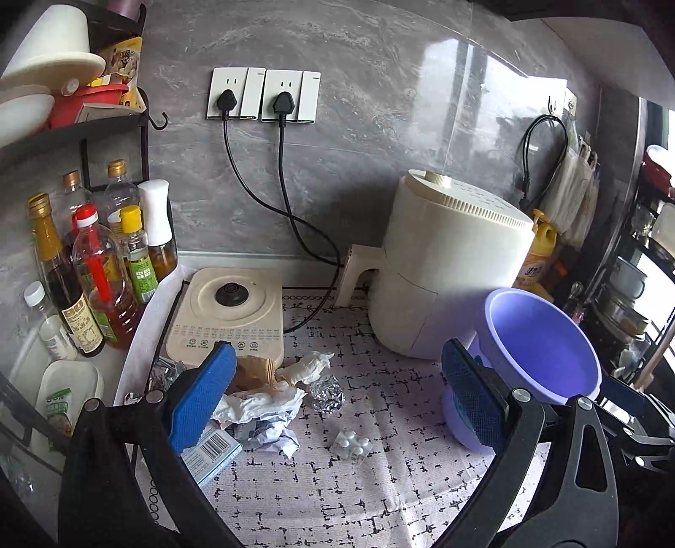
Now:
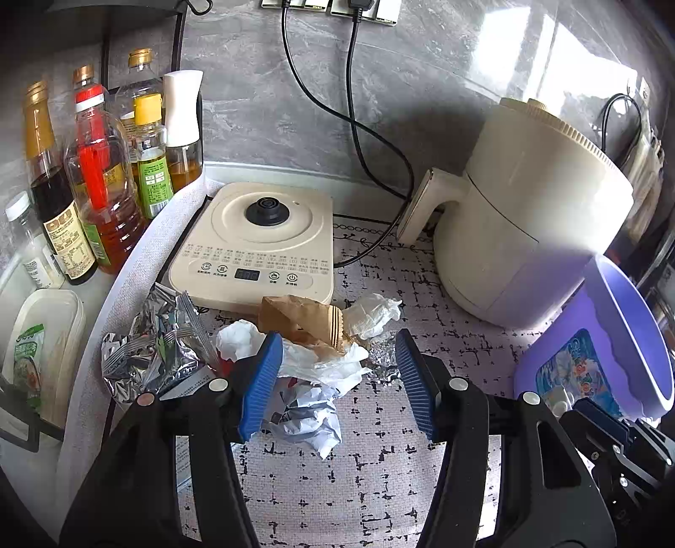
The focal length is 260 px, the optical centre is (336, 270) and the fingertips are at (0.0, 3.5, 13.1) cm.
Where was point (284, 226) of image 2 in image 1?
[246, 305]
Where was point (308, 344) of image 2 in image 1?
[260, 387]
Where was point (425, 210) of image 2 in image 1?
[351, 279]
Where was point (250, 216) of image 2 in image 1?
[219, 299]
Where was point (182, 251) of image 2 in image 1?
[173, 330]
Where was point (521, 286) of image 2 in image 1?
[431, 329]
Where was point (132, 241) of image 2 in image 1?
[133, 324]
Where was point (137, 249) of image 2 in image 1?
[139, 330]
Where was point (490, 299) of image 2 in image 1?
[409, 342]
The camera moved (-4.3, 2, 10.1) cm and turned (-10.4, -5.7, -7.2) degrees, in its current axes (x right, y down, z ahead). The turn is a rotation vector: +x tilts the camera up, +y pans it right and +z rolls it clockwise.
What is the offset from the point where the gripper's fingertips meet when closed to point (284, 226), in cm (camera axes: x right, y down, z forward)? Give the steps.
Match in image 1: (246, 305)
Lens distortion: too large to triangulate
Depth ≈ 30.8 cm
Right of the camera ≈ -6.3 cm
Down from the camera ≈ -5.3 cm
From the fingertips = (right, down, depth) - fingertips = (-6.3, -5.3, 30.8) - (0.0, 3.5, 13.1) = (-6.3, -8.8, 17.7) cm
Is that point where the fingertips would close? no
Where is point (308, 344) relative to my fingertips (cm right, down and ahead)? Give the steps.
Match in image 1: (260, 387)
Lens distortion: too large to triangulate
Depth ≈ 16.7 cm
Right of the camera ≈ -1.9 cm
Down from the camera ≈ 4.9 cm
From the fingertips = (right, down, depth) - fingertips = (-1.9, 4.9, 16.7) - (0.0, 3.5, 13.1) = (-1.9, 1.4, 3.6) cm
Is that point where the fingertips would close? no
